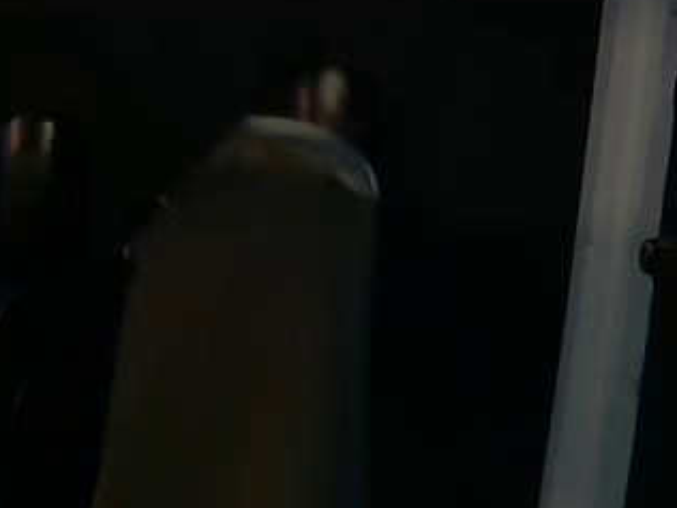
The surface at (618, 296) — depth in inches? 25.7 inches, roughly.
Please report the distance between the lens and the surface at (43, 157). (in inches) Roughly 24.2 inches from the viewpoint.
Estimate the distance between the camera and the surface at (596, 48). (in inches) That's 23.8 inches.
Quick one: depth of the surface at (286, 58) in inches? It's roughly 24.0 inches from the lens.
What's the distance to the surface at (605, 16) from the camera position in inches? It's 23.6 inches away.
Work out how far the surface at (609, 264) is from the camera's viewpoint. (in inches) Estimated at 25.6 inches.
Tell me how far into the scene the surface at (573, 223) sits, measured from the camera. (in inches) It's 25.1 inches away.
